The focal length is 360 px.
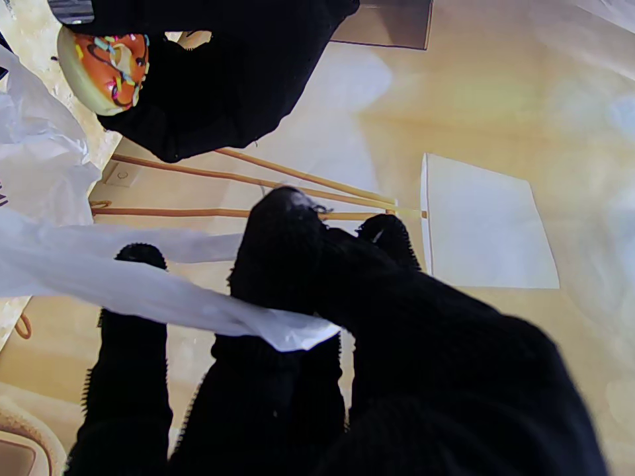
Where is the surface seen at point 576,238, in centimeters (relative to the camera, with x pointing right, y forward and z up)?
(34.1, 47.7, -0.1)

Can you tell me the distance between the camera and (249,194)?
50.4 cm

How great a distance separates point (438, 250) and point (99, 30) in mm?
406

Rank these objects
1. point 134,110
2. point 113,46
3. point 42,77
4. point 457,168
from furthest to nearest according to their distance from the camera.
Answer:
point 457,168 → point 42,77 → point 134,110 → point 113,46

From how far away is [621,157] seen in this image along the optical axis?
55.4cm

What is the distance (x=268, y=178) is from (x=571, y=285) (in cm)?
41.3

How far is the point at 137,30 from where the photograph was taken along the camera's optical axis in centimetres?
13.6

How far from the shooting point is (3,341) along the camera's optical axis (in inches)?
14.06

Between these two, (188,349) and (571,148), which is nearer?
(188,349)

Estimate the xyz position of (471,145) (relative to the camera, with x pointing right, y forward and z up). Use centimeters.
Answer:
(22.7, 53.4, 13.7)

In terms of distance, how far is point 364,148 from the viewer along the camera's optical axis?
52.4 cm

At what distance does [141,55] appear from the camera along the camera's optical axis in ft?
0.492

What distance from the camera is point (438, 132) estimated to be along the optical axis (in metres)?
0.540

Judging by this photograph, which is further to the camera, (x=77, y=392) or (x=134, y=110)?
(x=77, y=392)

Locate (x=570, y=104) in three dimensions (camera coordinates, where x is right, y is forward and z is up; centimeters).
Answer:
(41.2, 58.9, 21.8)

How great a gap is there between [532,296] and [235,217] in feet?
1.253

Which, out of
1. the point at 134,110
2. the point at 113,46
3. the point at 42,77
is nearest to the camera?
the point at 113,46

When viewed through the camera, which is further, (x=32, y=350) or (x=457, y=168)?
(x=457, y=168)

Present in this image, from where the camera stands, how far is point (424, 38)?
61.9 cm

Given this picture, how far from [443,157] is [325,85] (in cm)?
21.6

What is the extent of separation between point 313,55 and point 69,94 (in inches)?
13.61

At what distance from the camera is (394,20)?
63.5 cm

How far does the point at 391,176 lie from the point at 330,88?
18.6 cm
